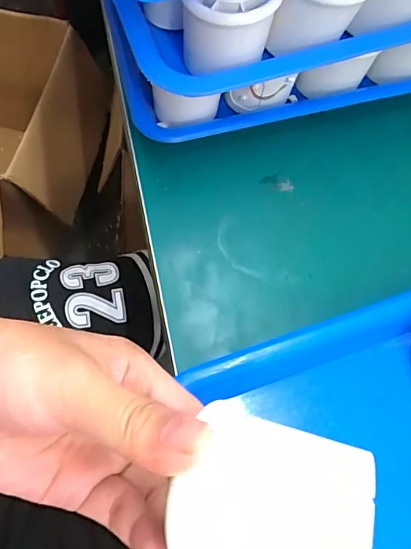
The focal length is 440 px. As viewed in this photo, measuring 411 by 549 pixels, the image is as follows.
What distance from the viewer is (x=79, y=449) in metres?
0.205

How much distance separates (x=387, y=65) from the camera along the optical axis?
0.347m

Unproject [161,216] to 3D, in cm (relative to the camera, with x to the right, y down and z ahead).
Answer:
(-3.3, -4.4, 31.5)

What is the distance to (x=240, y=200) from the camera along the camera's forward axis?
324 mm

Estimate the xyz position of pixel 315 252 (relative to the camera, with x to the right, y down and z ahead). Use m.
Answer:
(0.074, -0.018, 0.319)

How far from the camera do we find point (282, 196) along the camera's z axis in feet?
1.082

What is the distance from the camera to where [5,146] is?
1.103 metres

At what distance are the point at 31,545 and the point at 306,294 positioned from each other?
320 millimetres

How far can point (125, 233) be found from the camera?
2.380 feet

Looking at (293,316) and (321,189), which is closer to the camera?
(293,316)

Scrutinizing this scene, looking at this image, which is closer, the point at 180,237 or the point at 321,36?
the point at 321,36

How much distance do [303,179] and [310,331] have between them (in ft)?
0.405

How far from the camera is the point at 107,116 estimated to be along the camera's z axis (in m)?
0.886

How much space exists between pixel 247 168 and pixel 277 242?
0.198 ft

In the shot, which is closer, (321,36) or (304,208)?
(321,36)

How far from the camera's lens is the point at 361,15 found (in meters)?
0.277

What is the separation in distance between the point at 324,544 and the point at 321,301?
0.538ft

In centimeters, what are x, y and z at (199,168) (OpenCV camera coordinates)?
(-0.6, -8.1, 32.3)

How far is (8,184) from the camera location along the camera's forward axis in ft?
2.145

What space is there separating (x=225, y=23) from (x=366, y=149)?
170 millimetres
